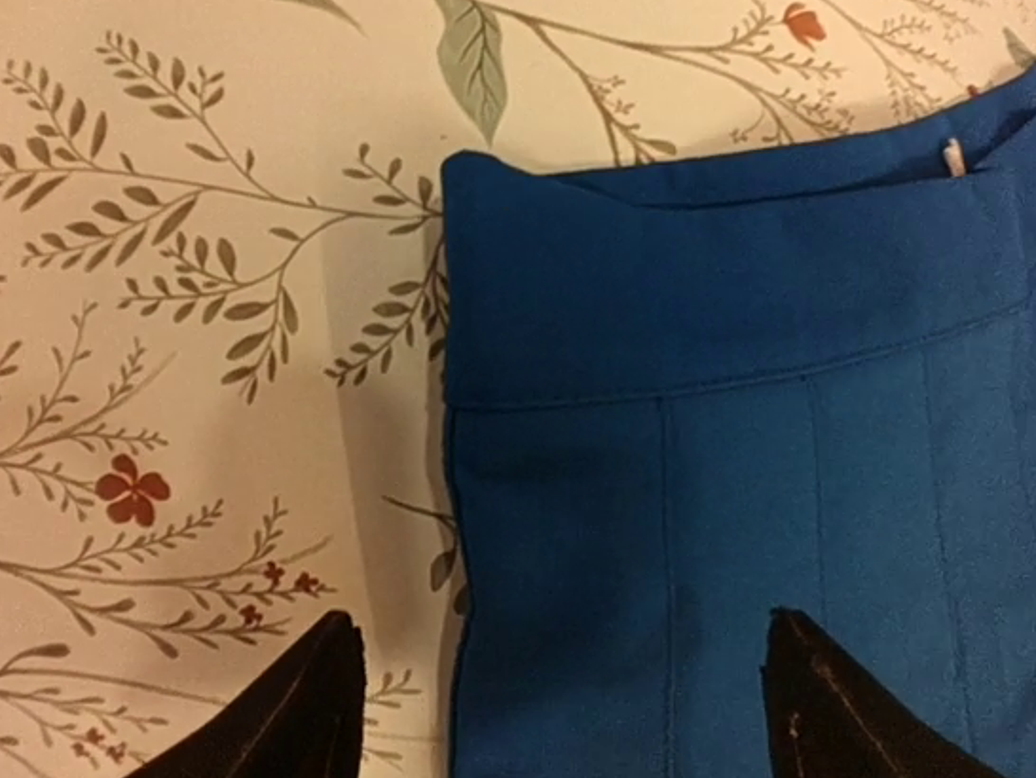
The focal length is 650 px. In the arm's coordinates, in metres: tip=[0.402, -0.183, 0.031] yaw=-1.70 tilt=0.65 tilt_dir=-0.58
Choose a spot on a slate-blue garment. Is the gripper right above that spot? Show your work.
Slate-blue garment: pixel (845, 384)
Spot straight below the gripper: (524, 602)
Offset right in the image ≈ 0.075 m
Offset up in the image ≈ 0.043 m
Image right, in the arm's axes = (cos(yaw), sin(yaw)) = (cos(-1.70), sin(-1.70)) = (-0.129, -0.992)
Image up, in the arm's axes = (-sin(yaw), cos(yaw)) = (0.992, -0.129)
Move = offset right × image right + offset up × image up = 0.075 × (-0.129, -0.992) + 0.043 × (0.992, -0.129) = (0.033, -0.080) m
Target = tip + move = (0.402, -0.183) + (0.033, -0.080) = (0.435, -0.263) m
Length of the move = √(0.033² + (-0.080)²) = 0.087 m
Lined up (within 0.02 m)? 0.087 ≥ 0.02, so no
